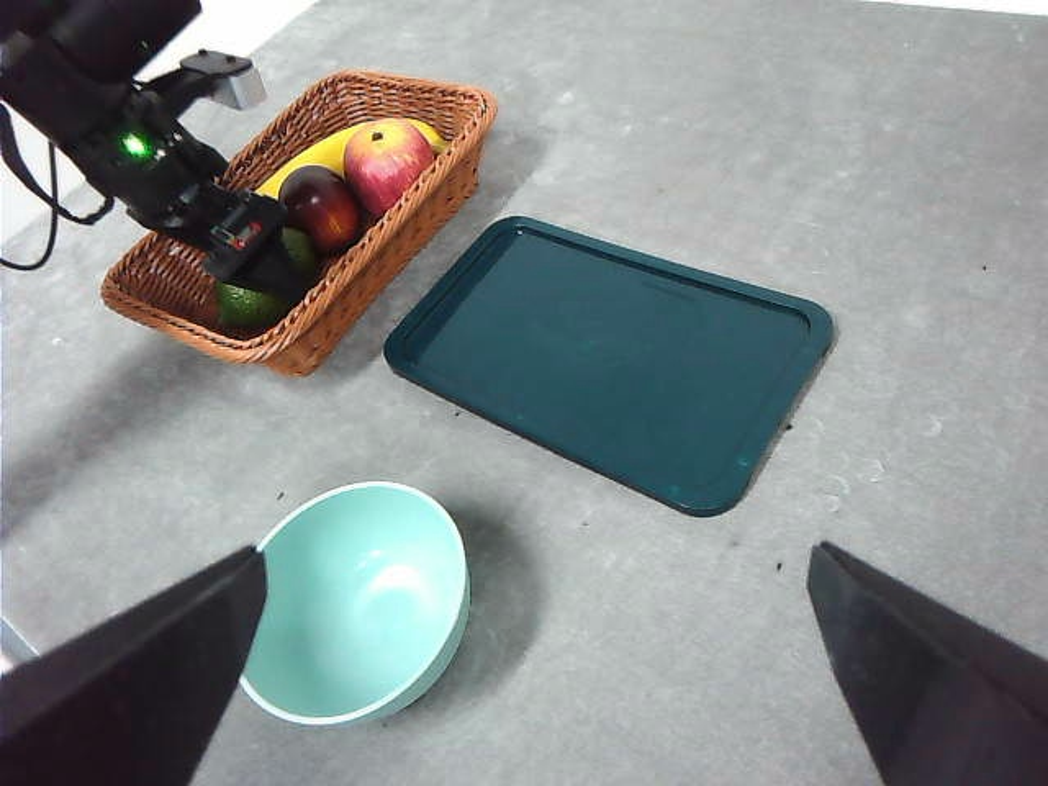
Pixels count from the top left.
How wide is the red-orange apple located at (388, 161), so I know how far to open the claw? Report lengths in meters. About 0.07 m, judging by the image.
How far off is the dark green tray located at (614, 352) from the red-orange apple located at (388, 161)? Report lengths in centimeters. Estimated: 22 cm.
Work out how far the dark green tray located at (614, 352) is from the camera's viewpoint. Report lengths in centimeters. 48 cm or so.
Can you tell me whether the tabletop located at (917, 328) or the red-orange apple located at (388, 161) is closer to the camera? The closer one is the tabletop.
